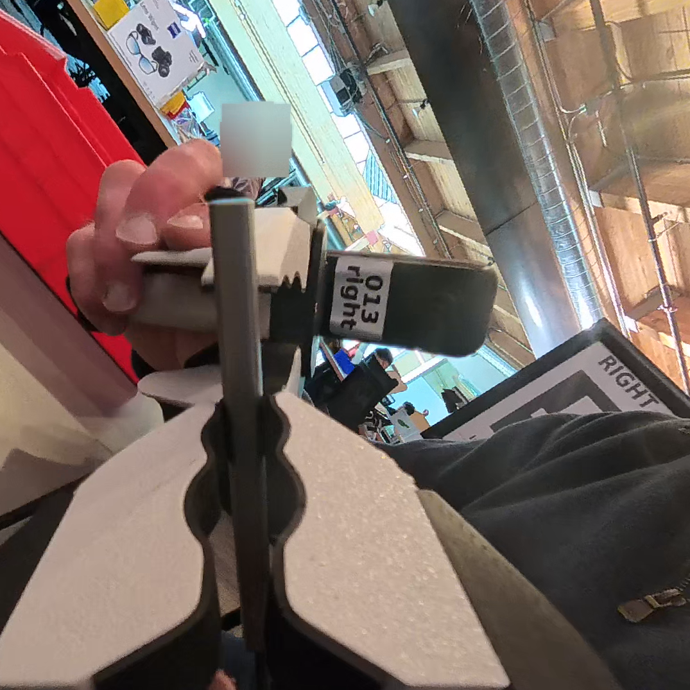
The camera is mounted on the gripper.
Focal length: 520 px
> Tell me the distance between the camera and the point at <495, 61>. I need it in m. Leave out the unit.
4.02
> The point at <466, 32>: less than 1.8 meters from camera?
No.
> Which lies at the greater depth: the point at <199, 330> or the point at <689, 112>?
point at <689, 112>
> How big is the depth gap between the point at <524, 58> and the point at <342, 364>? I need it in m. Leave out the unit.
0.61
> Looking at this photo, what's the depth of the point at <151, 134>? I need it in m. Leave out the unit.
1.72
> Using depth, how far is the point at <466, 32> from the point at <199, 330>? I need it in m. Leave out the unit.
4.61
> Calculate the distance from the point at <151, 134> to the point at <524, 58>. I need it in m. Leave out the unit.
2.99
